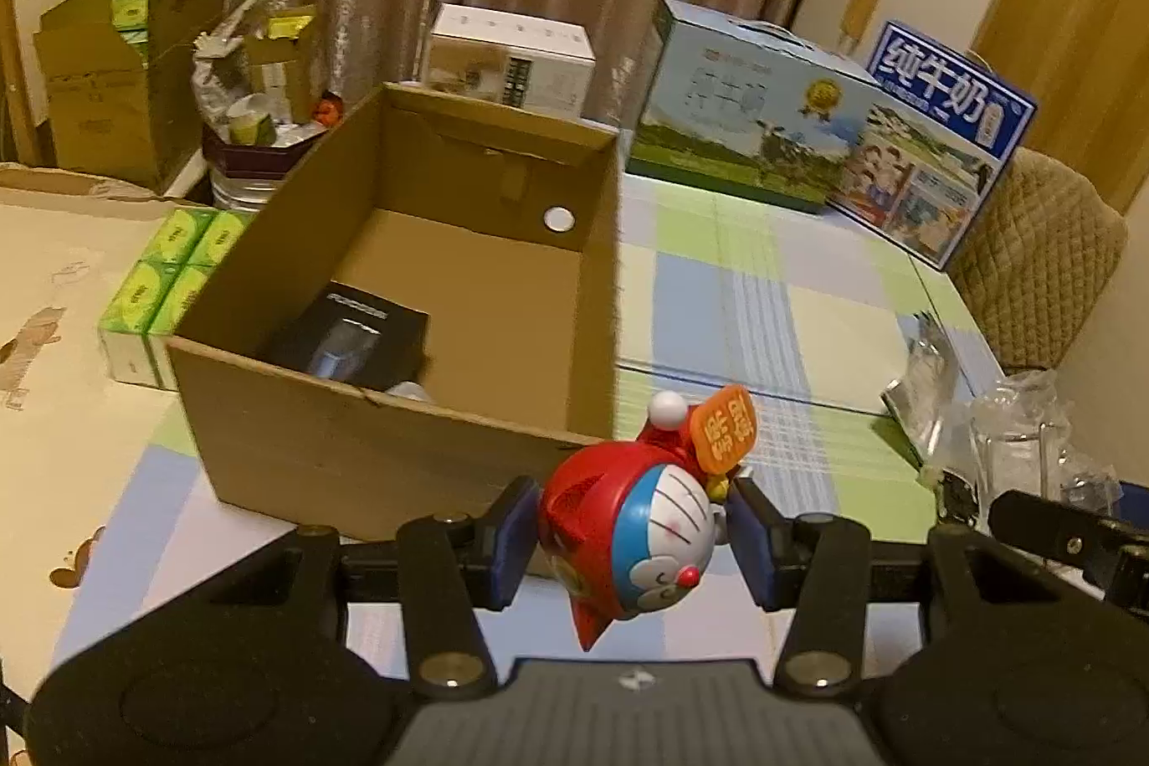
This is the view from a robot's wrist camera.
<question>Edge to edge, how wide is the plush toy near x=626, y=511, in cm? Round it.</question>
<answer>around 4 centimetres</answer>
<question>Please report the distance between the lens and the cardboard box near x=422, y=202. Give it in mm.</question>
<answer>around 539 millimetres</answer>
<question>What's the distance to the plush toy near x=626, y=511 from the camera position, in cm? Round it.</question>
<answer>around 13 centimetres</answer>
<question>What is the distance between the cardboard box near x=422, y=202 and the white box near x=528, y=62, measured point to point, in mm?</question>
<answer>around 201 millimetres</answer>
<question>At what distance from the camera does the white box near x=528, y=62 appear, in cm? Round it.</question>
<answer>around 61 centimetres</answer>
